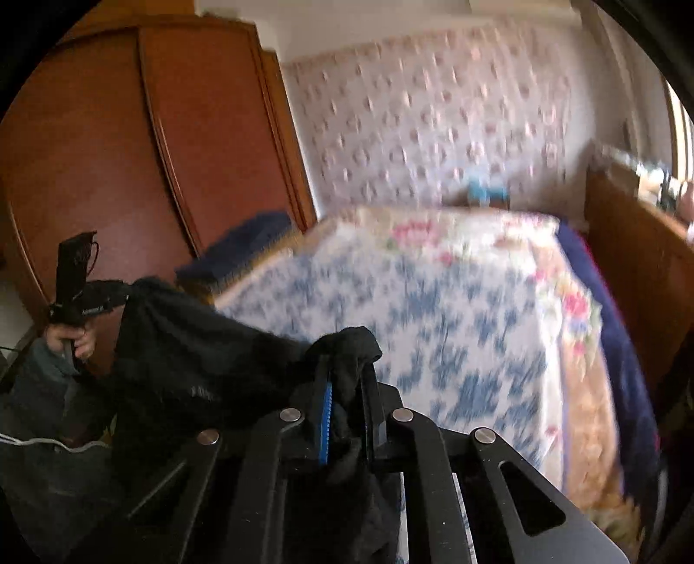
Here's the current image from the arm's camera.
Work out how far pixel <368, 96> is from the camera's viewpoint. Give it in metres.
Approximately 1.59 metres.
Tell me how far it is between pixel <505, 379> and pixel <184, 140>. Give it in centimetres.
~115 centimetres
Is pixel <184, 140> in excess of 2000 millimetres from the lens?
Nope
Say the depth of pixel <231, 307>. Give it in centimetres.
That's 38 centimetres.
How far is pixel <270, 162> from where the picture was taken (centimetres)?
Its depth is about 124 centimetres.
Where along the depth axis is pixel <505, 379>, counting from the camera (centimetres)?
20 centimetres or so.
